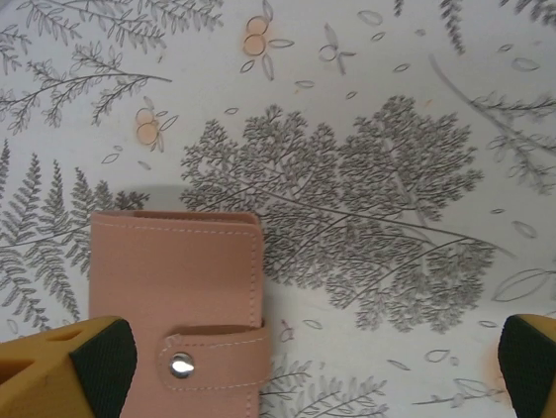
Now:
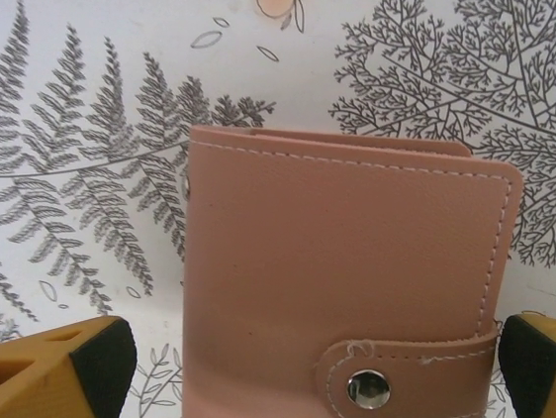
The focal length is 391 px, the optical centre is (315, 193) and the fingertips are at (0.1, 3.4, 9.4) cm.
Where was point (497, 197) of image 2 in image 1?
[248, 245]
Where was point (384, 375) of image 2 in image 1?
[189, 357]
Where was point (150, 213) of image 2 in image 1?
[78, 267]
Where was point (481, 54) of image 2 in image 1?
[260, 160]
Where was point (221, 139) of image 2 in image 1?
[106, 219]
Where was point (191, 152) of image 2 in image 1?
[92, 228]
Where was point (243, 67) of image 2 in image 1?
[131, 174]
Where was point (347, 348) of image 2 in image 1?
[166, 340]
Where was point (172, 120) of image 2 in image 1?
[91, 207]
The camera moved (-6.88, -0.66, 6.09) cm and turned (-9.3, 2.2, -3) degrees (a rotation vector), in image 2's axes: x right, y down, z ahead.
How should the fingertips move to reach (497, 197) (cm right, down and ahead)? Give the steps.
Match in image 1: (248, 245)
Lens distortion: small
With the camera's turn undone = (248, 245) rotated by (9.3, -2.2, 3) degrees = (232, 177)
Disparity in x = 232 - 497 = -265 px
Pixels from centre = 232 - 315 = -83 px
Depth = (focal length × move right - pixels from centre × move ahead) / disparity = (391 × (-6.88) - (-83) × 6.09) / (-265) = (-2690.08 - (-505.47)) / (-265) = -2184.61 / (-265) = 8.2 cm
Right of the camera = (x - centre x) × depth / focal length = (497 - 315) × 8.2 / 391 = 3.8 cm
Down from the camera = (y - centre y) × depth / focal length = (197 - 193) × 8.2 / 391 = 0.1 cm
From the fingertips = (right, down, depth) - fingertips = (3.8, 0.1, 8.2) - (0.1, 3.4, 9.4) = (3.7, -3.3, -1.2) cm
Between the fingers? no
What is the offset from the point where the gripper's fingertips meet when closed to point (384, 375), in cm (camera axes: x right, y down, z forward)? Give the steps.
Match in image 1: (189, 357)
Lens distortion: small
With the camera's turn undone = (189, 357) rotated by (9.3, -2.2, 3) degrees = (173, 281)
Disparity in x = 173 - 384 = -211 px
Pixels from centre = 173 - 315 = -142 px
Depth = (focal length × move right - pixels from centre × move ahead) / disparity = (391 × (-6.88) - (-142) × 6.09) / (-211) = (-2690.08 - (-864.78)) / (-211) = -1825.3 / (-211) = 8.7 cm
Right of the camera = (x - centre x) × depth / focal length = (384 - 315) × 8.7 / 391 = 1.5 cm
Down from the camera = (y - centre y) × depth / focal length = (375 - 193) × 8.7 / 391 = 4.0 cm
From the fingertips = (right, down, depth) - fingertips = (1.5, 4.0, 8.7) - (0.1, 3.4, 9.4) = (1.4, 0.6, -0.7) cm
Between the fingers? yes
